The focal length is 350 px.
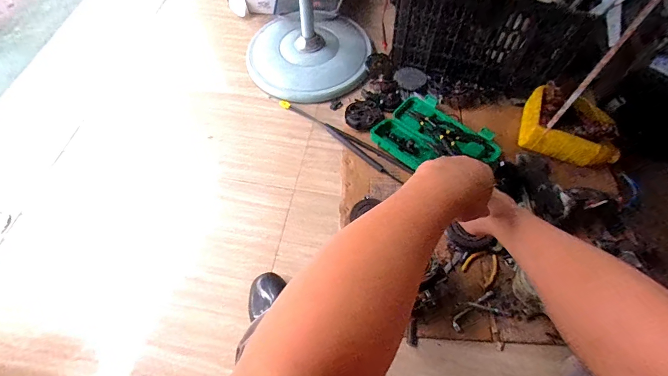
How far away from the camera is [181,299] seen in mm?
811

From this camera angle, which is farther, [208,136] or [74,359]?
[208,136]

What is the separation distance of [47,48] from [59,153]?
55.0cm

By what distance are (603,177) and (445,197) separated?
0.816 meters

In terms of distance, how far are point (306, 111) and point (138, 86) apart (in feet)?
1.841

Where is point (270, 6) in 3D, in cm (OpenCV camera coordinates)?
(-22.4, -64.1, 125.2)

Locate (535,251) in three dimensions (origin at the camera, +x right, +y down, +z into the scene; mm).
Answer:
(214, 68, 378)

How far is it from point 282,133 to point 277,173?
0.129 metres

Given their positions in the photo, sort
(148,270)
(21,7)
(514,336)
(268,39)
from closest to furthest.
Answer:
(514,336)
(148,270)
(268,39)
(21,7)

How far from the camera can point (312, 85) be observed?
3.492 ft

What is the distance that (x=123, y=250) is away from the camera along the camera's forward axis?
88.8 cm

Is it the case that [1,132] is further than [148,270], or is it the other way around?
[1,132]

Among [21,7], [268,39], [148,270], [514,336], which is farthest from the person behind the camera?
[21,7]

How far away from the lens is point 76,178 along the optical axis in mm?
985

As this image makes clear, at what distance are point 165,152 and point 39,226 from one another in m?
0.358

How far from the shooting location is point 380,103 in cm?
102.3

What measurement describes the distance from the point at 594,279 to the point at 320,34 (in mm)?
1033

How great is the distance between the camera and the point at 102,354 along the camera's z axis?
0.749 m

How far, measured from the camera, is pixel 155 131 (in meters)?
1.054

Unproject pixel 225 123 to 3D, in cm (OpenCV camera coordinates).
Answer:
(-31.0, -18.3, 100.9)

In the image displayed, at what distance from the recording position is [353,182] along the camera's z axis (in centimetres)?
92.2

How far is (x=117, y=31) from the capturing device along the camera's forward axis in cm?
132.1

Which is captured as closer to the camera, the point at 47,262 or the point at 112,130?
the point at 47,262
